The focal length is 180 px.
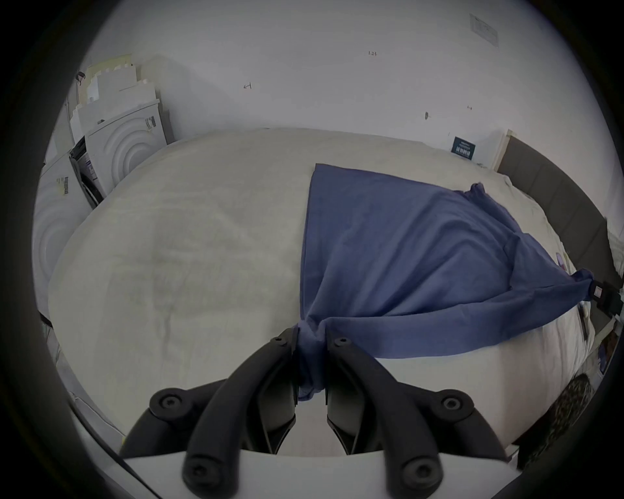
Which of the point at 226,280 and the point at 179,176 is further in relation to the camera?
the point at 179,176

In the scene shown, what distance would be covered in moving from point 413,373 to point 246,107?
1.23 metres

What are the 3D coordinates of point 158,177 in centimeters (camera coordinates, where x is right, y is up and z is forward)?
(-50.3, 23.7, 43.0)

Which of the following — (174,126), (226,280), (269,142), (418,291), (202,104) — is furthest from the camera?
(174,126)

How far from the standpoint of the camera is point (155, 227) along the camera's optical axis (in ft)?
0.90

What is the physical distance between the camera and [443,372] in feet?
0.45

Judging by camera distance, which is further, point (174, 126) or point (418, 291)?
point (174, 126)

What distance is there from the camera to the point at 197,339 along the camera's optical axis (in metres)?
0.16

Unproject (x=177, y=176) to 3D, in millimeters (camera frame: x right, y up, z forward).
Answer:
(-390, 212, 412)

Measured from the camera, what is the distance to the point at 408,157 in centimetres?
54.6

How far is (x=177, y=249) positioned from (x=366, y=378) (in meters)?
0.30

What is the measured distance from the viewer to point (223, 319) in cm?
18.0

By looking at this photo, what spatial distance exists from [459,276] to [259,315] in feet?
0.87

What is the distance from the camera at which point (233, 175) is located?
394 millimetres

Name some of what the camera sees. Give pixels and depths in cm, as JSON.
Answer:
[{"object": "short-sleeved shirt", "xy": [399, 255], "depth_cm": 22.4}]

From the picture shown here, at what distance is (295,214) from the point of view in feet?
0.97

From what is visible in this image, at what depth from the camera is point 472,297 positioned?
0.608ft

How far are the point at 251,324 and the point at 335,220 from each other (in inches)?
7.20
